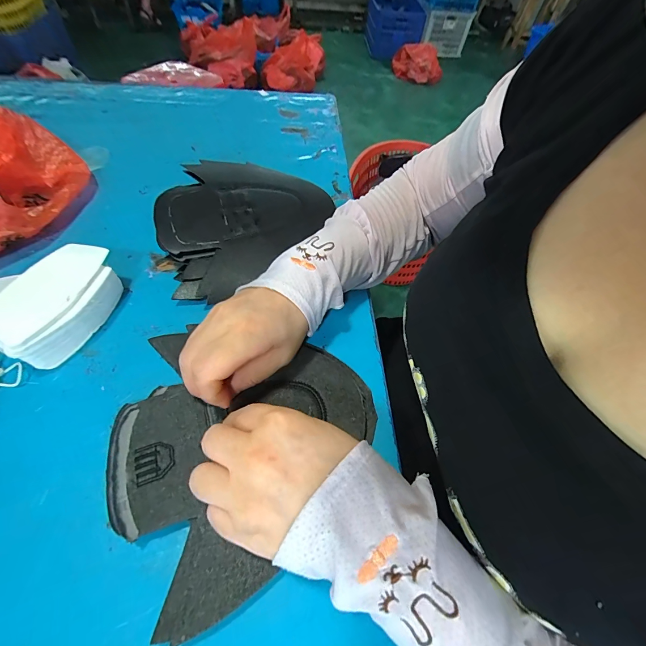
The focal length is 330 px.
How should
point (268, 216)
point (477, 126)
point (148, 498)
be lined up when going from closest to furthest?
point (148, 498) → point (477, 126) → point (268, 216)

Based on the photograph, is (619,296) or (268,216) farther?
(268,216)

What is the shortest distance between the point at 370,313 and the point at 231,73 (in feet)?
7.578

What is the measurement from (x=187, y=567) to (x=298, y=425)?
119 millimetres

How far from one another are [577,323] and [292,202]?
0.304 meters

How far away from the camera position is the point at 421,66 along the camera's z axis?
215.3 cm

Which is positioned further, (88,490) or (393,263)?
(393,263)

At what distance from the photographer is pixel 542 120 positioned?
19.3 centimetres

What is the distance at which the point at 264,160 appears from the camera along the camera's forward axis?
0.483m

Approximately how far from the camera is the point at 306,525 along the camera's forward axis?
16.4cm

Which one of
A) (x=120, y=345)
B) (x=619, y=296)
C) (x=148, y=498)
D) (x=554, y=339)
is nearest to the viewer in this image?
(x=619, y=296)

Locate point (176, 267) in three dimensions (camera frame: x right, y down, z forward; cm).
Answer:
(-15.7, -6.0, 35.2)

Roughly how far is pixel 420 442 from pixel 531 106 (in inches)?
9.87

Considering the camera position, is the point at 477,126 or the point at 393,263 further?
the point at 393,263

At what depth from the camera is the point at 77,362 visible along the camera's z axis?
286mm

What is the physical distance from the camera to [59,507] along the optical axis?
224 millimetres

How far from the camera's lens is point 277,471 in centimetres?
17.2

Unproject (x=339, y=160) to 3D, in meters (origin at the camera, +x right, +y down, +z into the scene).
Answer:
(0.024, -0.240, 0.485)

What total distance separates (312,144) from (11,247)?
40.6 cm

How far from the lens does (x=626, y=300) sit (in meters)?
0.139

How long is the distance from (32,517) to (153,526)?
0.275 feet

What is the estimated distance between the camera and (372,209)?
1.040 feet

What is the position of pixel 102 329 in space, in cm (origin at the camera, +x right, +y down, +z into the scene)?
(-20.5, 0.6, 30.5)
